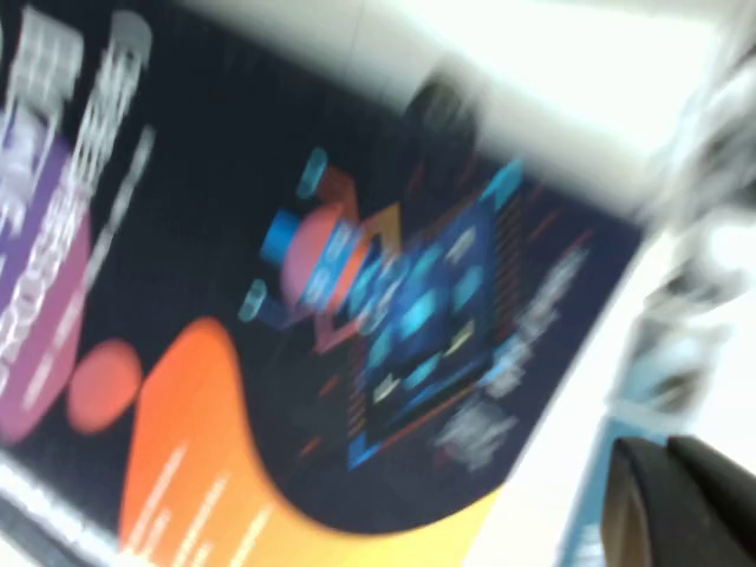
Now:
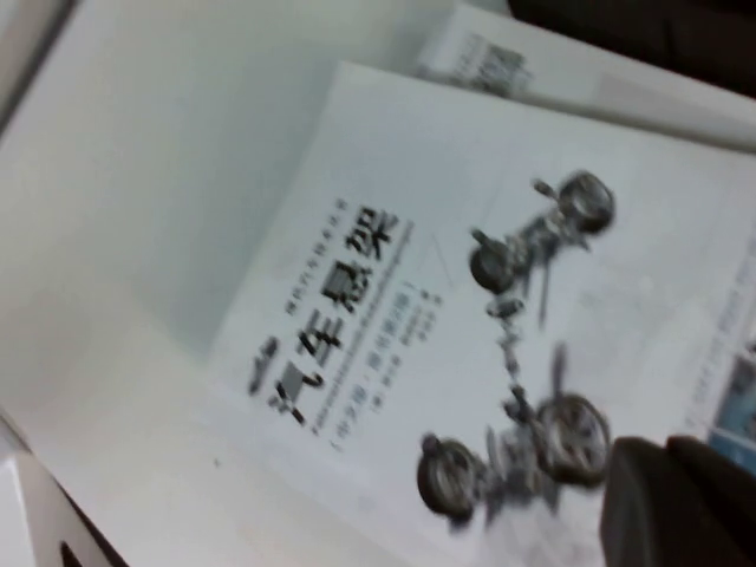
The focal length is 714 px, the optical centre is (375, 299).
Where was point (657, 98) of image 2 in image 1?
out of view
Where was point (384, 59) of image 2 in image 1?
out of view
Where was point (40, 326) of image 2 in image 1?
out of view
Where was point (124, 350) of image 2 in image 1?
out of view
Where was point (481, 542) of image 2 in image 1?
out of view
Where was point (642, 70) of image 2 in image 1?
out of view
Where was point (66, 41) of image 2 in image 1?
out of view
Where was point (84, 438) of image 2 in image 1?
out of view
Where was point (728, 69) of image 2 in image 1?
out of view
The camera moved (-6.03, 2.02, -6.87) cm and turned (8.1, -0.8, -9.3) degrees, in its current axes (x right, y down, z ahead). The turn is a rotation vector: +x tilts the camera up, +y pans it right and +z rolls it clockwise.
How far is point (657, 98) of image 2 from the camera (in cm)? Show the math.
Match in image 1: out of view, so can't triangulate
Depth by eye ≈ 30.6 cm
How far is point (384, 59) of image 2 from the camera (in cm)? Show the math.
Match in image 1: out of view, so can't triangulate
Depth by eye ≈ 43.3 cm
